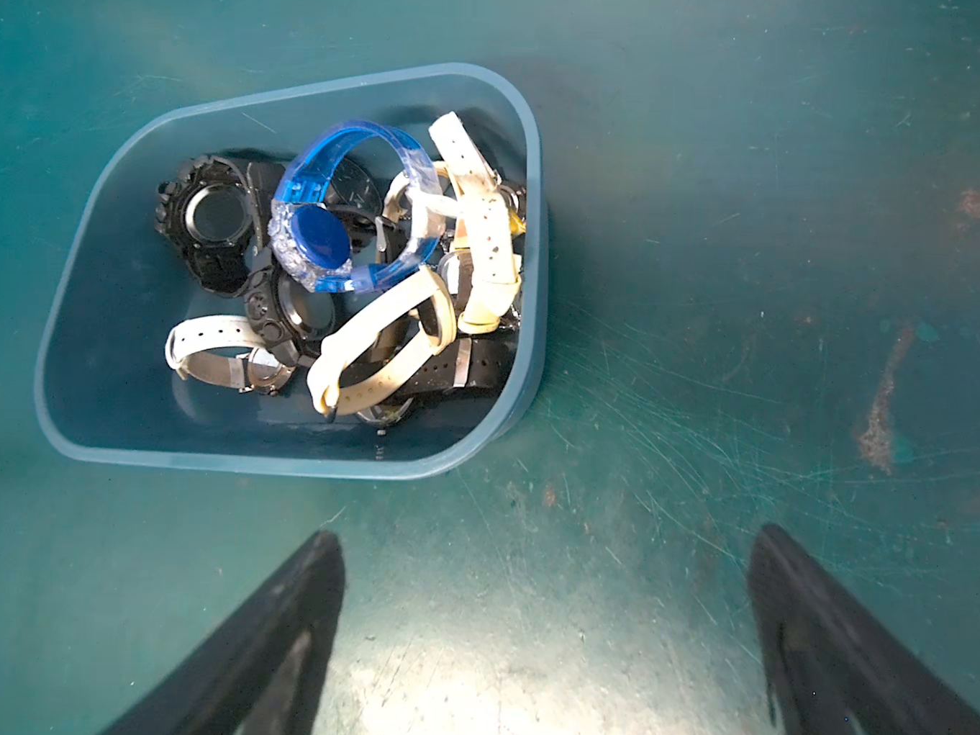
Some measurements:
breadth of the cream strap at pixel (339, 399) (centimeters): 3.6
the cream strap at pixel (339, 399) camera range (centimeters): 22.1
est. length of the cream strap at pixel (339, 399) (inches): 2.9
